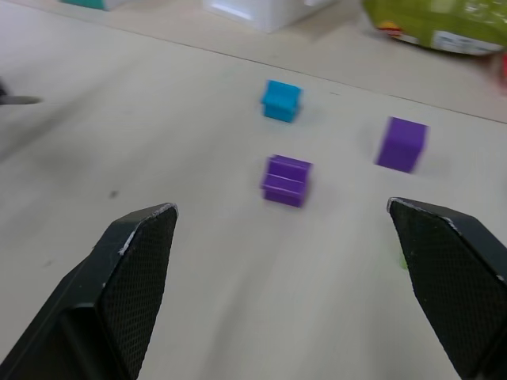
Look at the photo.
Operator: Can you tell me if the blue cube seen at 280,100 is too wide for a gripper that opens to 6 cm?
Robot: No.
Operator: So in this shot, is the purple cube seen at 405,136 right or left of the blue cube seen at 280,100?
Robot: Right.
Operator: Is the purple cube seen at 405,136 broader than 5 cm?
Robot: No.
